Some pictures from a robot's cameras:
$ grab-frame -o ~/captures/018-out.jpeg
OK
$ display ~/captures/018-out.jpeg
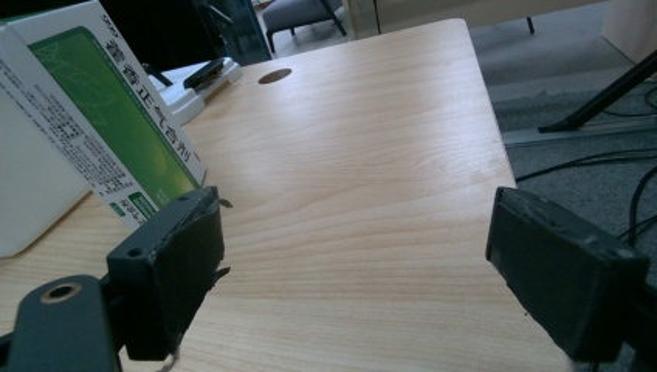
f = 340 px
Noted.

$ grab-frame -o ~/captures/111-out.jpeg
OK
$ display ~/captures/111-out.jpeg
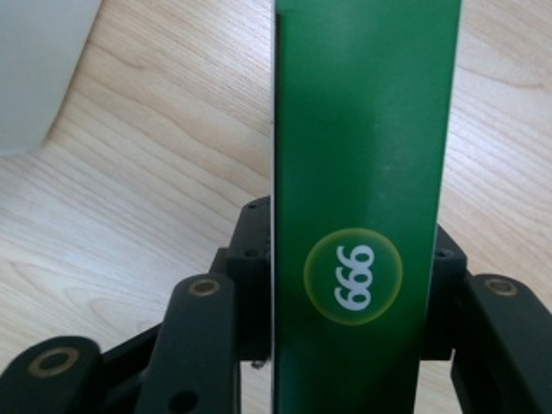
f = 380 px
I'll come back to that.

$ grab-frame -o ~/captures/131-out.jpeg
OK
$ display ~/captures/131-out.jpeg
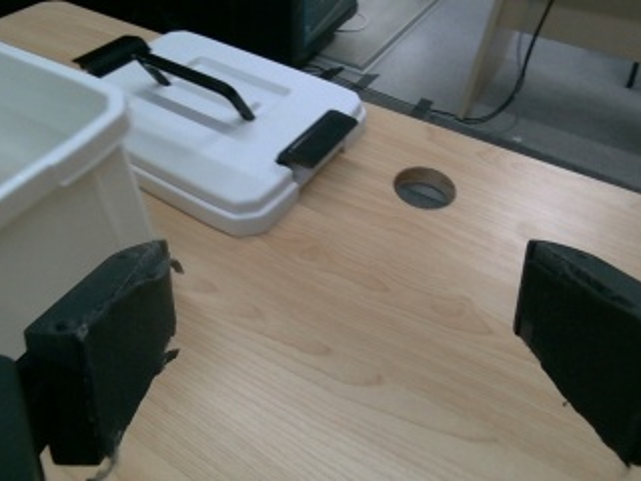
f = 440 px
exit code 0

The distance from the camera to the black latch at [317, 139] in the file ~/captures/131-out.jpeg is 321mm.
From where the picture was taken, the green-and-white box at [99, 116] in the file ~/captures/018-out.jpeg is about 187mm away.
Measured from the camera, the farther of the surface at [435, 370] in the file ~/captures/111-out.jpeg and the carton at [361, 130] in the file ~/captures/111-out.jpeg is the surface at [435, 370] in the file ~/captures/111-out.jpeg.
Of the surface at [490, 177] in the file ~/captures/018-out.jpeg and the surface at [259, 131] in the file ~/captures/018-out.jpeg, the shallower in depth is the surface at [490, 177] in the file ~/captures/018-out.jpeg.
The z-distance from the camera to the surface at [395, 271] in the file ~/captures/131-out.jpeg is 293mm.
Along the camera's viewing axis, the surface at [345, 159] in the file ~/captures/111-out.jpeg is 63mm out.
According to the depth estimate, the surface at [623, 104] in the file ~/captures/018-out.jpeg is 1205mm from the camera.
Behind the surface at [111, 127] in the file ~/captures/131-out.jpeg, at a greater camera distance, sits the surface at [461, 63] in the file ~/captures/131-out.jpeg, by 1576mm.
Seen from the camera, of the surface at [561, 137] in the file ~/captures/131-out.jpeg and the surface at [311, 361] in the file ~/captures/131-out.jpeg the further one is the surface at [561, 137] in the file ~/captures/131-out.jpeg.
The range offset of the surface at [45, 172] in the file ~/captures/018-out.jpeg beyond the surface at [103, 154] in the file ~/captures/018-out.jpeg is 98mm.
